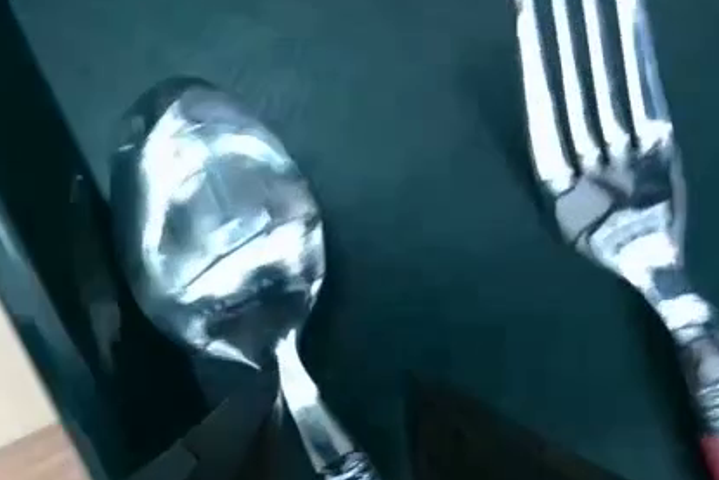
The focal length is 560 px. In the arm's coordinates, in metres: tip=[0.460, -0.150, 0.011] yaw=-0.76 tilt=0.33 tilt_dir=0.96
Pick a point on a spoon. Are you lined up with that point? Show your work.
Spoon: pixel (250, 312)
Going straight down, the gripper lands at: (338, 382)
Offset right in the picture: about -0.018 m
Offset up in the picture: about 0.016 m
Picture right, in the arm's axes = (cos(yaw), sin(yaw)) = (cos(-0.76), sin(-0.76)) = (0.725, -0.689)
Picture up, in the arm's axes = (-sin(yaw), cos(yaw)) = (0.689, 0.725)
Move = offset right * picture right + offset up * picture up = -0.018 * (0.725, -0.689) + 0.016 * (0.689, 0.725) = (-0.002, 0.024) m
Target = tip + move = (0.460, -0.150) + (-0.002, 0.024) = (0.458, -0.126) m
Length of the move = sqrt((-0.002)^2 + 0.024^2) = 0.024 m
Lined up (within 0.02 m)? 0.024 >= 0.02, so no
